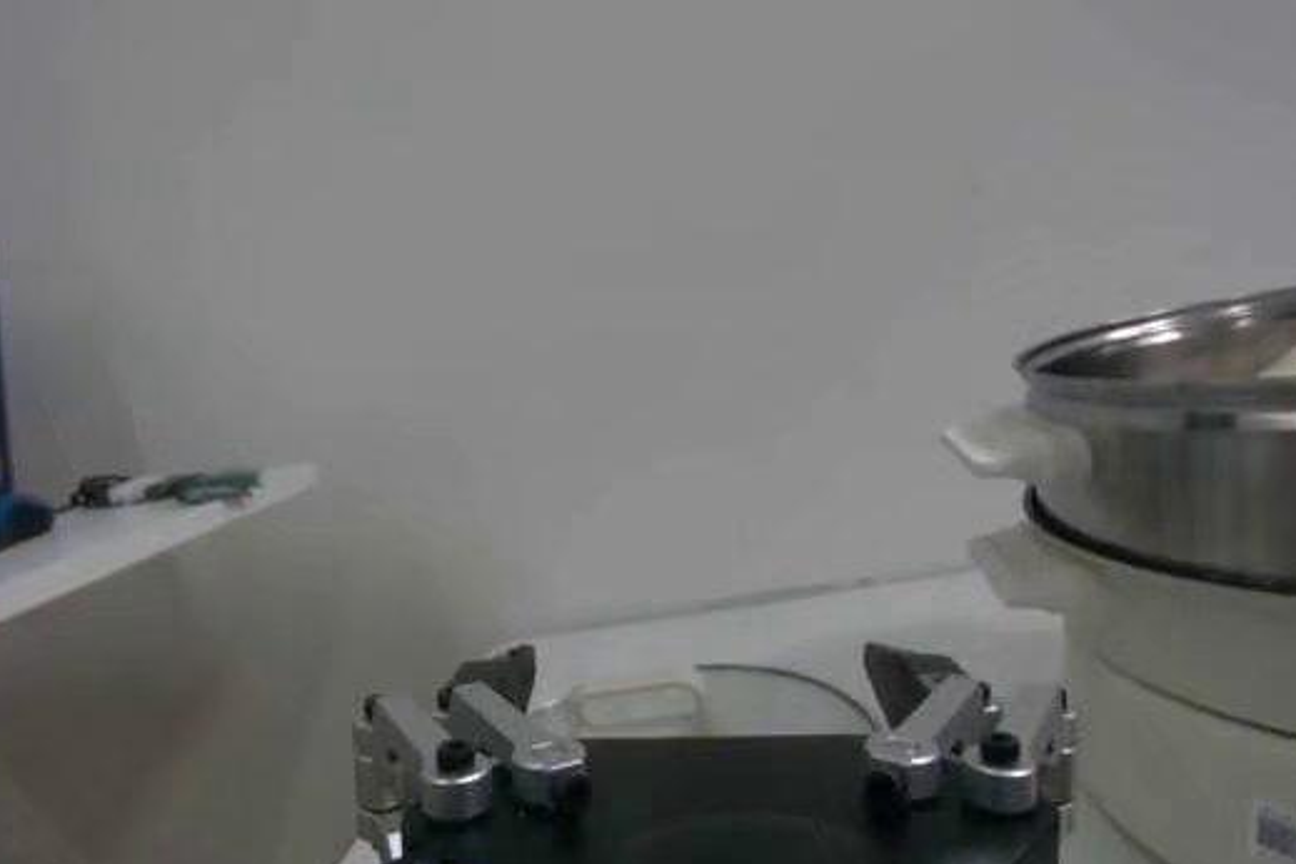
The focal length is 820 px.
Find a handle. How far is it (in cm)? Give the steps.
Position in the image: (1010, 445)
Edges: (948, 432), (1090, 457)
Span in pixels = √((1090 - 948)² + (457 - 432)²) = 144 px
Real span ≈ 6.4 cm
Depth = focal length · real span / span in pixels = 820 · 6.4 / 144 = 36.4 cm
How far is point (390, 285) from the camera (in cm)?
72.9
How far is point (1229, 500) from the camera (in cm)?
27.3
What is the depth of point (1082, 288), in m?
0.68
